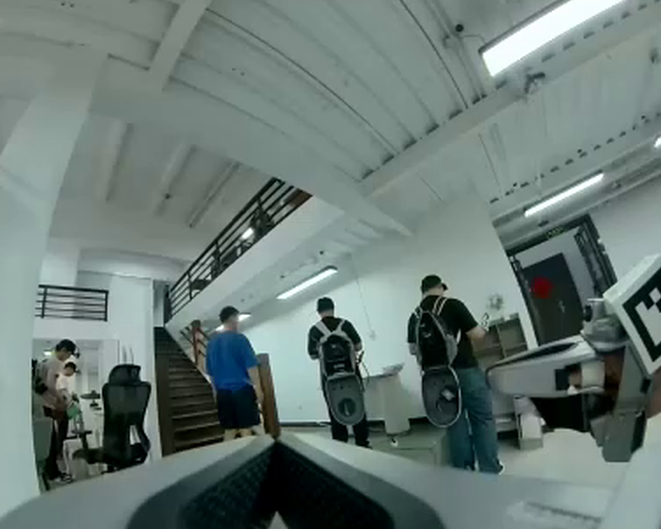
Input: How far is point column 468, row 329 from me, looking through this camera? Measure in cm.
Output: Approx. 201.1 centimetres.
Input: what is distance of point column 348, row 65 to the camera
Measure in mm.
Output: Approx. 1604 millimetres.
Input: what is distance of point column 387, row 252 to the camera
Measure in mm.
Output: Approx. 3868 millimetres.
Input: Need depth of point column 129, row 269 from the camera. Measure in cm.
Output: Approx. 601.8 centimetres.
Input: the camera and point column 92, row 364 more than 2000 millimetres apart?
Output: Yes.
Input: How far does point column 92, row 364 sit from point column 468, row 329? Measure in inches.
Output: Approx. 266.0 inches.
